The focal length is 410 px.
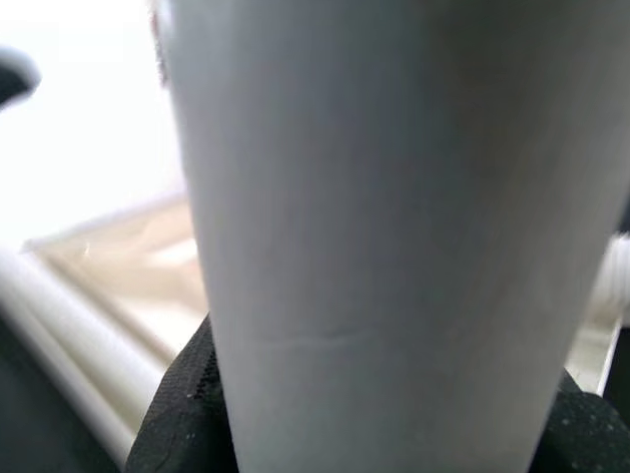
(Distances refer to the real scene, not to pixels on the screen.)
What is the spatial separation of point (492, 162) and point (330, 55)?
0.023 meters

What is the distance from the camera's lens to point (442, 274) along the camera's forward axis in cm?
5.2

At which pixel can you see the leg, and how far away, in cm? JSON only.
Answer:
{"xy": [376, 198], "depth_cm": 5.0}

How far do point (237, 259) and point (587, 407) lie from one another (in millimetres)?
59

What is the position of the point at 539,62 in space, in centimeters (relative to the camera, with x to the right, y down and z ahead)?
(2.5, -1.9, 4.5)

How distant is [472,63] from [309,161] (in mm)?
21

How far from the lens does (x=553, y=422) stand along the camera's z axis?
63 mm

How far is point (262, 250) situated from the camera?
0.056 m

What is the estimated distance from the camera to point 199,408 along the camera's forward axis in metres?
0.061

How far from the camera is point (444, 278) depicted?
2.04 inches

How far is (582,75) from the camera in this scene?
0.152 feet

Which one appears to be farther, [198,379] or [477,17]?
[198,379]

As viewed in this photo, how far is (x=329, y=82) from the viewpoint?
4.7cm

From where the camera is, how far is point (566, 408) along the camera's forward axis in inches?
2.52

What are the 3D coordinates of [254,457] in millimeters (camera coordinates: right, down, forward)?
(-9, 33, 61)

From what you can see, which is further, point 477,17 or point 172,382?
point 172,382
